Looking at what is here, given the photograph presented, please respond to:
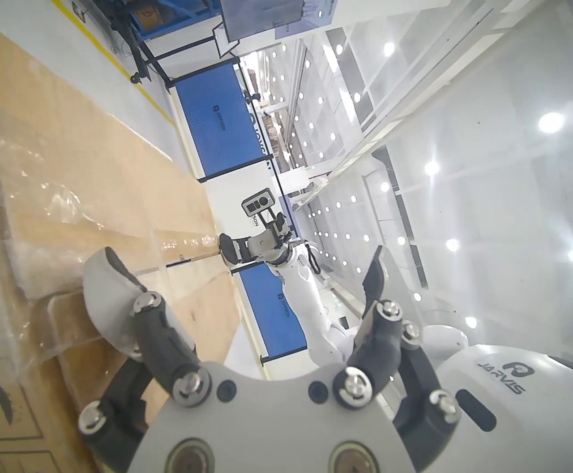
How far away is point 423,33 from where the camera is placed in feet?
10.62

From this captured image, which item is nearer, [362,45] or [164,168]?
[164,168]

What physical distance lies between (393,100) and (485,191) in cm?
250.5

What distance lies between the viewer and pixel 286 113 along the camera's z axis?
5973mm

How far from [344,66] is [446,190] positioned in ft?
11.34

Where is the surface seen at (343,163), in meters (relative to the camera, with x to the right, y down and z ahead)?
(1.941, -2.141, 5.935)

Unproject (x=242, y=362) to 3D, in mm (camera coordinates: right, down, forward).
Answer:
(-390, 1500, 2617)

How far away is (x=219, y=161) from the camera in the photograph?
3.04 metres

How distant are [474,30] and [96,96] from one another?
4.91m

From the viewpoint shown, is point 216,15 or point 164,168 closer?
point 164,168

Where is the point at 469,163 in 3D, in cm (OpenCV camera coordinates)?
(372.9, -146.6, 387.2)

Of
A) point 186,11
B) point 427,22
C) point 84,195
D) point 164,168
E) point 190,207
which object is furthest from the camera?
point 427,22

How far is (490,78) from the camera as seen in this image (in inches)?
123.71

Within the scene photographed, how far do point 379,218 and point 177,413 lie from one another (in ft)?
22.08

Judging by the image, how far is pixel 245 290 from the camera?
3.13 metres

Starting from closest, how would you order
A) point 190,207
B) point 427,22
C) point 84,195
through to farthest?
point 84,195 → point 190,207 → point 427,22

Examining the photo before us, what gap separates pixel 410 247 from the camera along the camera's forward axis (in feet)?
18.49

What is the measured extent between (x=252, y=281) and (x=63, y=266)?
3109mm

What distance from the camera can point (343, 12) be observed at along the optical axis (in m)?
2.61

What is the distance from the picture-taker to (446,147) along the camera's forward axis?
13.667ft

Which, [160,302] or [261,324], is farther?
[261,324]

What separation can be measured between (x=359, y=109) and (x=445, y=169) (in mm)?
2337

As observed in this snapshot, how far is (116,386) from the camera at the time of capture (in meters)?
0.07
